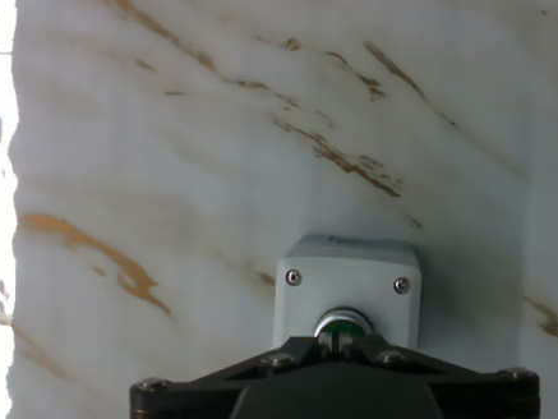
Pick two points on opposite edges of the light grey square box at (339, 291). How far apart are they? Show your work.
Actual span ≈ 6.8 cm
Opposite edges: (276, 291), (421, 292)
Apparent span = √((421 - 276)² + (292 - 291)²) = 145 px
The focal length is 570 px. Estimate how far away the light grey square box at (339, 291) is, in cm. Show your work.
Depth = focal length × actual span / apparent span = 570 × 6.8 / 145 = 26.7 cm
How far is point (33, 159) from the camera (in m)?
0.35
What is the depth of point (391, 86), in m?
0.33
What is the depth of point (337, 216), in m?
0.34
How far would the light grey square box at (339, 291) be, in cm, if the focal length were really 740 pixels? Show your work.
Depth = focal length × actual span / apparent span = 740 × 6.8 / 145 = 34.7 cm
